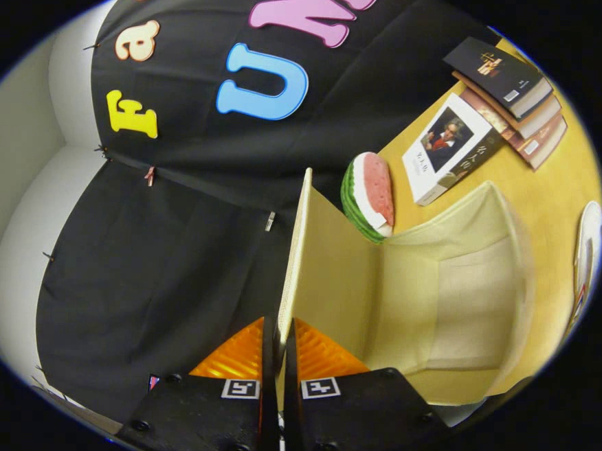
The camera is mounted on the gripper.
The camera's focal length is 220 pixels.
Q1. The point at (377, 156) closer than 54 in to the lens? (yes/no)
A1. yes

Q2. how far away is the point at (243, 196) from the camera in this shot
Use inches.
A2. It's roughly 40.8 in from the lens.

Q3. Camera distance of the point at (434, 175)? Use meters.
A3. About 0.406 m.

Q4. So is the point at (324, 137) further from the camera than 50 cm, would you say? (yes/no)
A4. yes

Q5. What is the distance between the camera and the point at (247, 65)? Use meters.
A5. Maybe 0.518 m.

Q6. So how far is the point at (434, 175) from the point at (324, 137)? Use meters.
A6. It's about 0.466 m.

